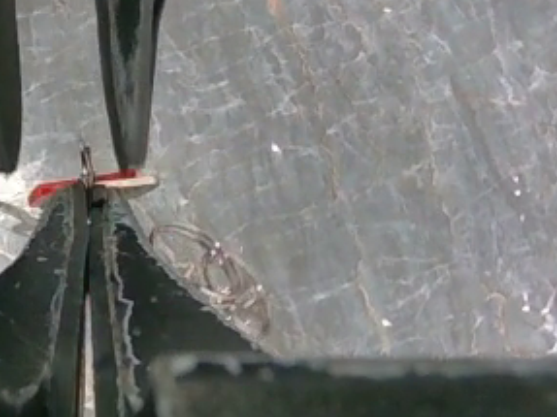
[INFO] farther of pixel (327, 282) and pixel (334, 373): pixel (327, 282)
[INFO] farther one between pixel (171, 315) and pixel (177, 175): pixel (177, 175)
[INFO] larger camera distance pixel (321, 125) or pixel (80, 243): pixel (321, 125)
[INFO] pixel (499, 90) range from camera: 50 centimetres
